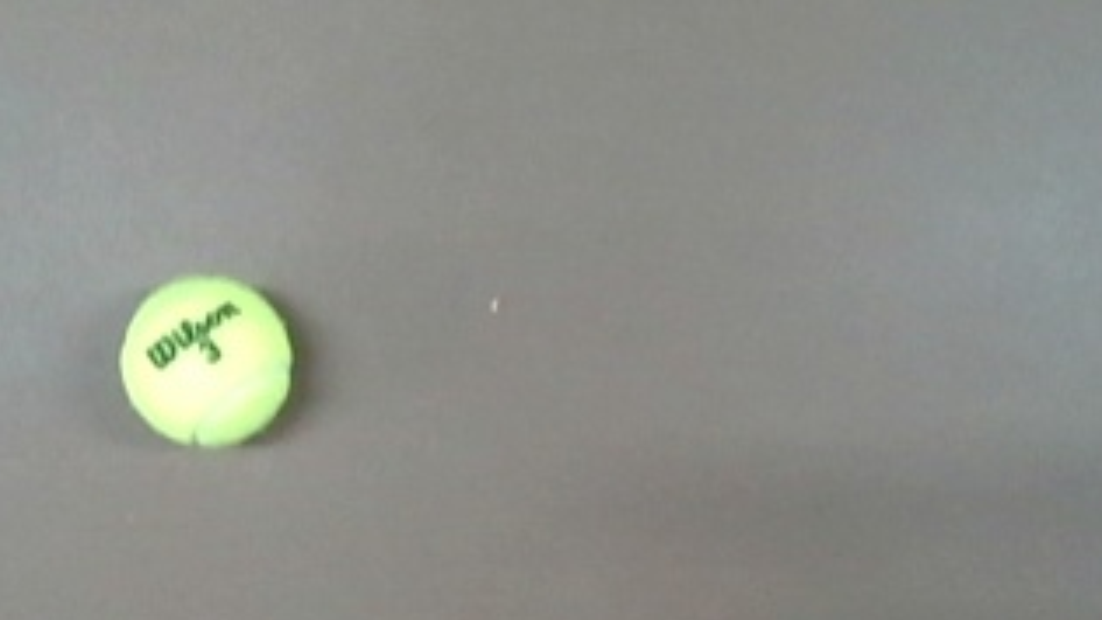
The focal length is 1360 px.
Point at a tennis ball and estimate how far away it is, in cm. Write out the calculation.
Pixel: (211, 345)
Opposite edges: (120, 362), (292, 362)
Span in pixels = 292 − 120 = 172 px
Physical span ≈ 6.8 cm
Depth = focal length × physical span ÷ span in pixels = 1360 × 6.8 ÷ 172 = 53.8 cm
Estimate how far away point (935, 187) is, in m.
0.58
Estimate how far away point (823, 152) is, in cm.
57.8
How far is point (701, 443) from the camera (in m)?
0.59
